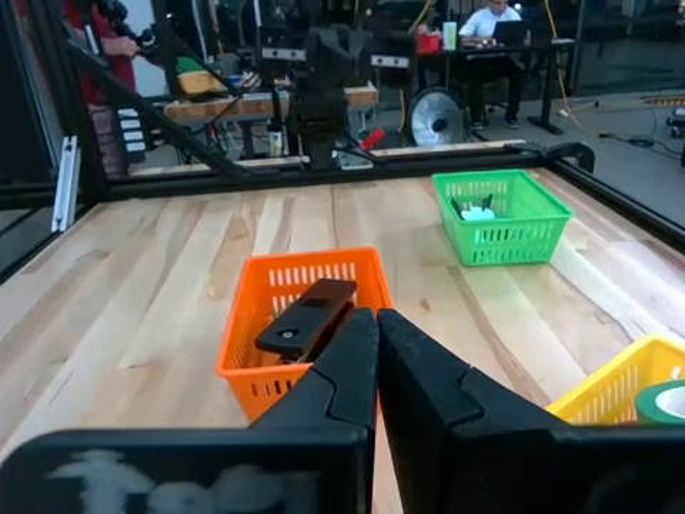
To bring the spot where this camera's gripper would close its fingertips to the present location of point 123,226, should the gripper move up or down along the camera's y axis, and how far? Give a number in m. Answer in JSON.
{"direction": "up", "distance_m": 0.060}

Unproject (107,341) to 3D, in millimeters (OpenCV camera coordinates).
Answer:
(-201, 73, 395)

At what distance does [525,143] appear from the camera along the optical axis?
2.619 feet

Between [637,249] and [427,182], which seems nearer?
[637,249]

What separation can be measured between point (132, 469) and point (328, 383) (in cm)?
3.9

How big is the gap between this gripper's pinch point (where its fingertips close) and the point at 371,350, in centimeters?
2.7

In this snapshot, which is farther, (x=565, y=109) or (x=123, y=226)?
(x=565, y=109)

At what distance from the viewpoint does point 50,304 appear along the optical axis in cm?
45.3

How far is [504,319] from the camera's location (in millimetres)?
391

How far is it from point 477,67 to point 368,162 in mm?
2823

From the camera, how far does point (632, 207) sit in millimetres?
550

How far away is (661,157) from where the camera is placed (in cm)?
289.5

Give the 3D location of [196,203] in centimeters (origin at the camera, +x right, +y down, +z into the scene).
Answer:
(-21.6, -7.9, 68.7)

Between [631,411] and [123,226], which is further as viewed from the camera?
[123,226]

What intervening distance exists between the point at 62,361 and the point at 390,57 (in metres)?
0.450

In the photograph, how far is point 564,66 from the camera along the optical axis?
3.614 m

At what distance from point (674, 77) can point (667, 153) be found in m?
1.085

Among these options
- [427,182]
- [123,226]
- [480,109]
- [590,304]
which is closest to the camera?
[590,304]

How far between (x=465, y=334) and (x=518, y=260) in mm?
136

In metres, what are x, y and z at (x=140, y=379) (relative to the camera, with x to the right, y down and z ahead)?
(-0.153, 0.093, 0.351)

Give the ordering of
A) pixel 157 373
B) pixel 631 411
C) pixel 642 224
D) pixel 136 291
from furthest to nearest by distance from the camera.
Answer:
pixel 642 224, pixel 136 291, pixel 157 373, pixel 631 411

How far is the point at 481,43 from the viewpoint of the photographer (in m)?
2.911

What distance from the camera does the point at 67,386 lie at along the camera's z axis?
1.146 ft

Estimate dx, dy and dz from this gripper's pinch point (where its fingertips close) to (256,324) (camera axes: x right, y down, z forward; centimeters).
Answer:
(-7.4, 3.1, 23.3)

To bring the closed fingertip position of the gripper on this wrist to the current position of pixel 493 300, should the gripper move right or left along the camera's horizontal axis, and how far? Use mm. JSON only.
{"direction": "right", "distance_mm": 125}

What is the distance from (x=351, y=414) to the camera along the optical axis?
0.061 metres

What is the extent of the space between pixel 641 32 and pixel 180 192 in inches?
159.22
